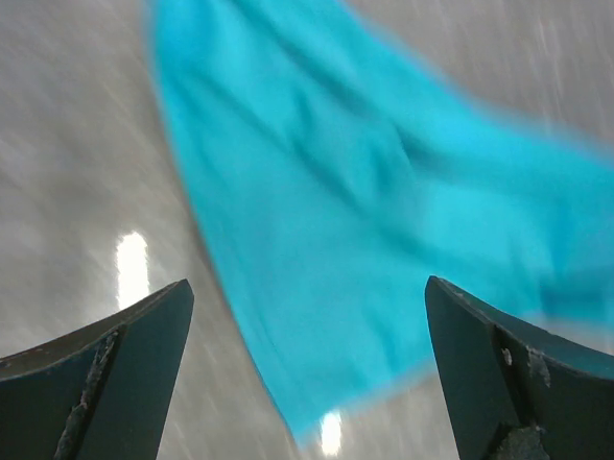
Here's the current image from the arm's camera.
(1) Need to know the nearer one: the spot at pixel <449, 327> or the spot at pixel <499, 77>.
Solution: spot at pixel <449, 327>
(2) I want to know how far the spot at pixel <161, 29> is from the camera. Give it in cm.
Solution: 25.1
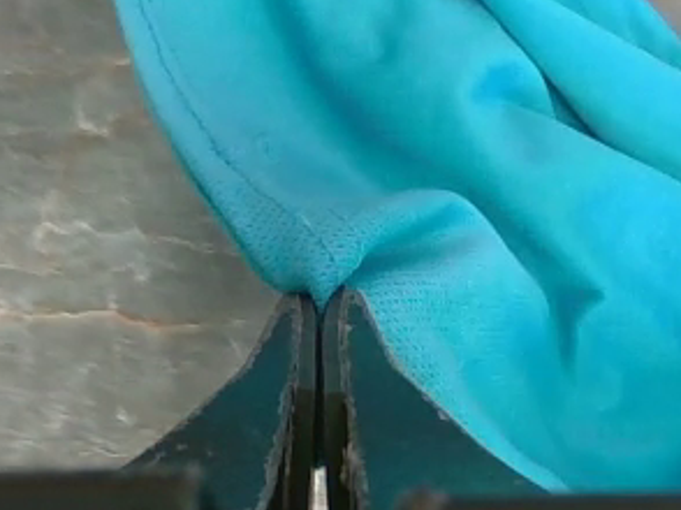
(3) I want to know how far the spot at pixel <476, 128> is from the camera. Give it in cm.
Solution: 31.1
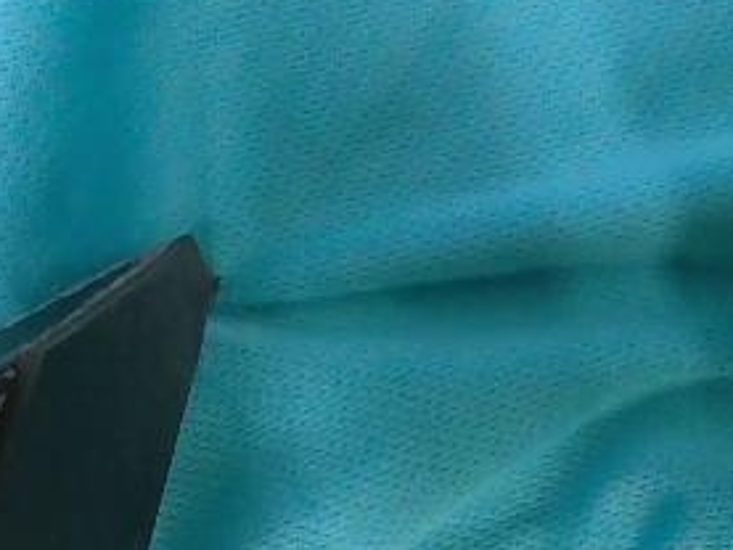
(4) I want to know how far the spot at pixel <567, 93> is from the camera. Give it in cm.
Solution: 14.5
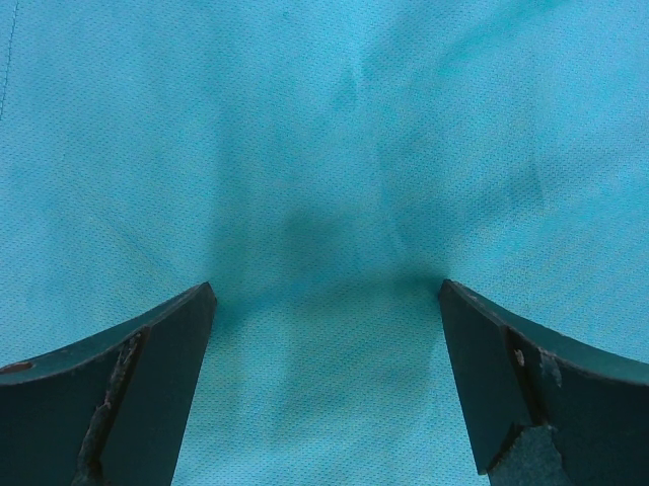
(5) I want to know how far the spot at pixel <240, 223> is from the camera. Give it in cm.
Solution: 15.2
